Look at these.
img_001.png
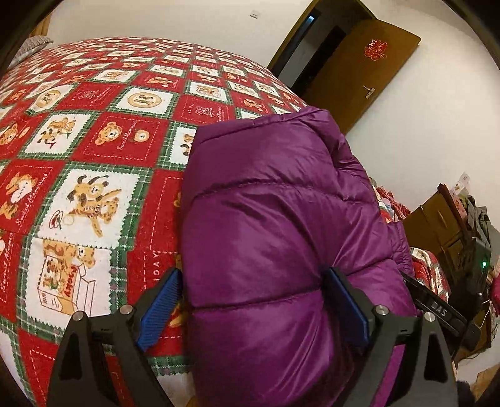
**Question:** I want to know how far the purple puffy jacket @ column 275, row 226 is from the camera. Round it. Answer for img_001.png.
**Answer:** around 11cm

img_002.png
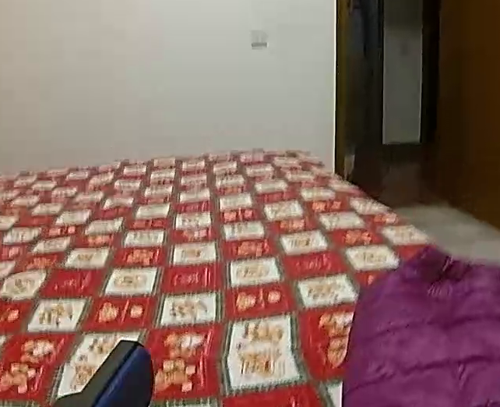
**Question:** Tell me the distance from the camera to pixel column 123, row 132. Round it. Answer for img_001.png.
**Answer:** around 18cm

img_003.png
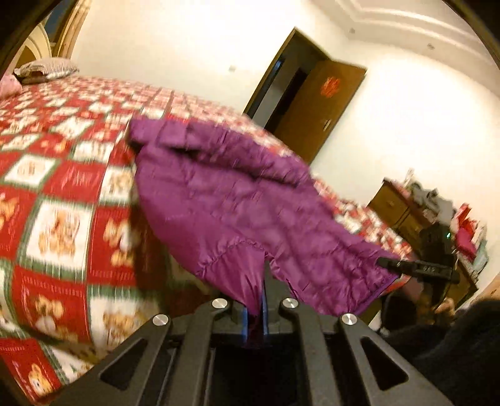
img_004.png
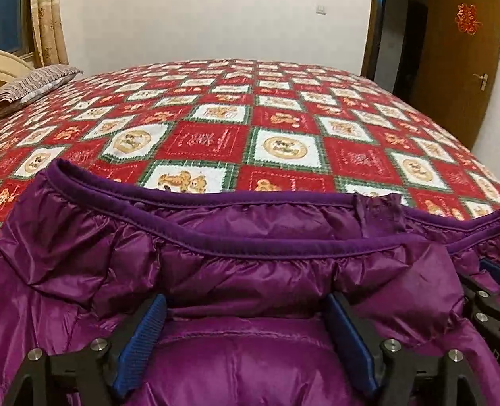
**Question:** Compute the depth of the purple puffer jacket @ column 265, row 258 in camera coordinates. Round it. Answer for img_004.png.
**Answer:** around 11cm

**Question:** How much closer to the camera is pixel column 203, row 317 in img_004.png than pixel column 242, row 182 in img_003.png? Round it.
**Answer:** 24cm

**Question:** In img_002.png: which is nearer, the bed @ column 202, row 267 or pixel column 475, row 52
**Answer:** the bed @ column 202, row 267

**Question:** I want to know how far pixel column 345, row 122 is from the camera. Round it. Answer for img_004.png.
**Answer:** around 38cm

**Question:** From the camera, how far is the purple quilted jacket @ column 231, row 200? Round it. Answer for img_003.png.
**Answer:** around 29cm

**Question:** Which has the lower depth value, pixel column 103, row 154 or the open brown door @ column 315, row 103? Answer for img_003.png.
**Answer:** pixel column 103, row 154

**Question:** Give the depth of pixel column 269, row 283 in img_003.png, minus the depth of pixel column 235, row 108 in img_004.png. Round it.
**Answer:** -30cm

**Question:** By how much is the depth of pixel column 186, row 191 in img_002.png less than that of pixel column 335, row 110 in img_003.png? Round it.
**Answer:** 76cm

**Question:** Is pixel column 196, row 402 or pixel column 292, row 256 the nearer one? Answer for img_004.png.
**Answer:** pixel column 196, row 402

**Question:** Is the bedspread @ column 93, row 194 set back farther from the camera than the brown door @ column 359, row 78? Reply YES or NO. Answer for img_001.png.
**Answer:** NO

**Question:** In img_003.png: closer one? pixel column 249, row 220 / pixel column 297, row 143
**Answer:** pixel column 249, row 220

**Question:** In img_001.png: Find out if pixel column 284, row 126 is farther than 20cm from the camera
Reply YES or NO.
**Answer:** NO

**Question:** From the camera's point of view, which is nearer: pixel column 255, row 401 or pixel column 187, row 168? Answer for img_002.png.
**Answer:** pixel column 255, row 401

